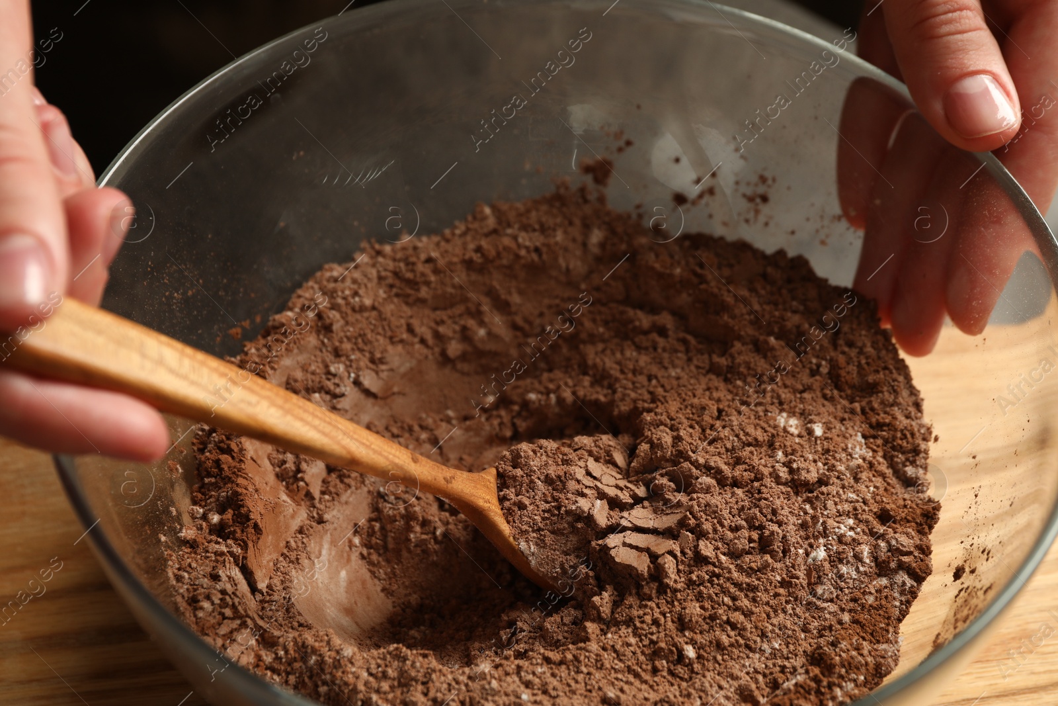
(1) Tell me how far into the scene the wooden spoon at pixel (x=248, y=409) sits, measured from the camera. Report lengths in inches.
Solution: 9.2 inches
